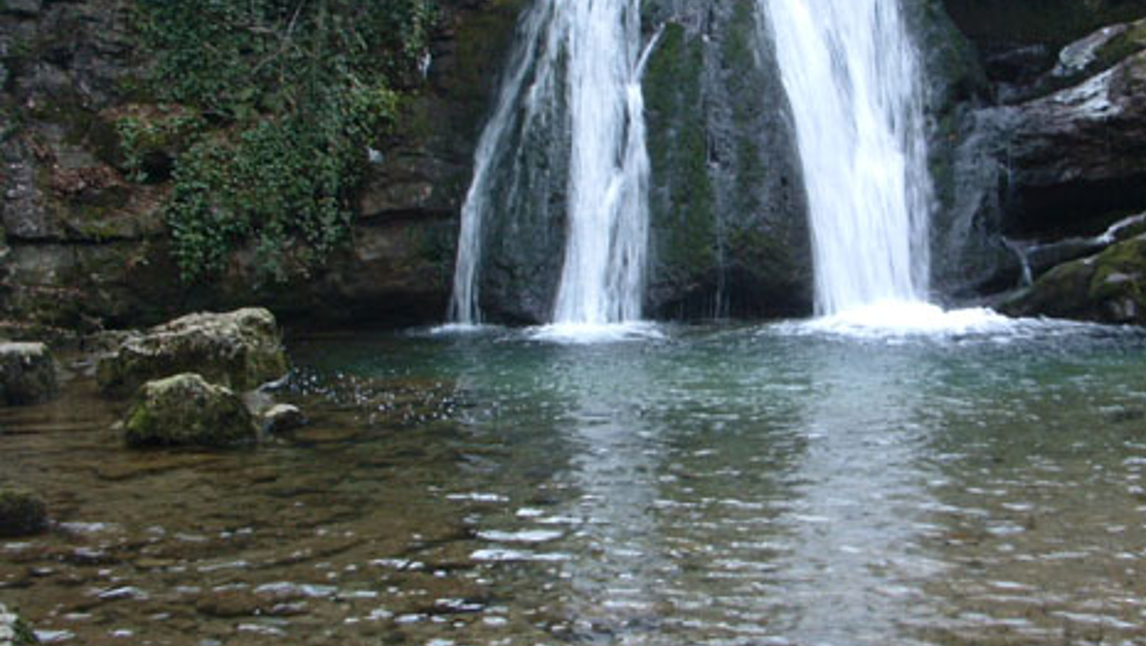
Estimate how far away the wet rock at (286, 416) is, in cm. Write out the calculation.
Edge pixels: (260, 418), (306, 418)
True span ~ 26.4 cm
Span in the image = 306 - 260 = 46 px
Focal length ~ 1140 px
Depth = focal length * true span / span in the image = 1140 * 26.4 / 46 = 654.3 cm
